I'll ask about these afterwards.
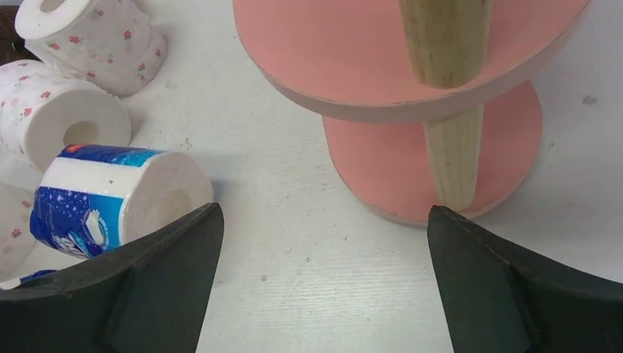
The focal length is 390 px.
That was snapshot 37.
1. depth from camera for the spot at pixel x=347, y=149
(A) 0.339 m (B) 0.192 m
A
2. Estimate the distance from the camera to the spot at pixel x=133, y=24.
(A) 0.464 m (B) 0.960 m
A
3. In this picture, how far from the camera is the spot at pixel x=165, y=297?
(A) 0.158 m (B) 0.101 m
B
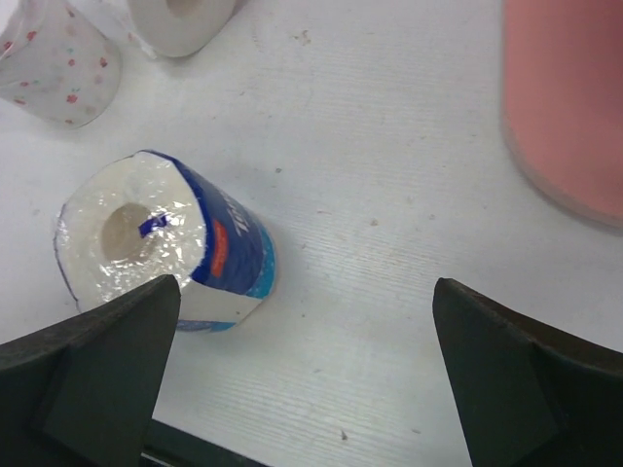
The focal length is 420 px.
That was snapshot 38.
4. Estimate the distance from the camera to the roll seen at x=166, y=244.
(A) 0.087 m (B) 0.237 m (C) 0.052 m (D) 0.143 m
B
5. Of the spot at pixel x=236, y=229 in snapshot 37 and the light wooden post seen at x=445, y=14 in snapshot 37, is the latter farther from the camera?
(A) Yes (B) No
B
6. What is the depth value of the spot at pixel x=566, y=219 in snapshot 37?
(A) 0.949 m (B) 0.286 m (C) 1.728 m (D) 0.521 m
B
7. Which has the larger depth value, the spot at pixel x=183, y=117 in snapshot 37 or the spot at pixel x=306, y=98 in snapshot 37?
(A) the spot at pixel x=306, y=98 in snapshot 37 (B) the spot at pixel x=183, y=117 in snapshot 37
B
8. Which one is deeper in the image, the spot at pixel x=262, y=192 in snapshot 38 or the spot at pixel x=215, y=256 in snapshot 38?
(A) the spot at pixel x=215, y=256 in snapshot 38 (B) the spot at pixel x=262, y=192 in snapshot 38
B
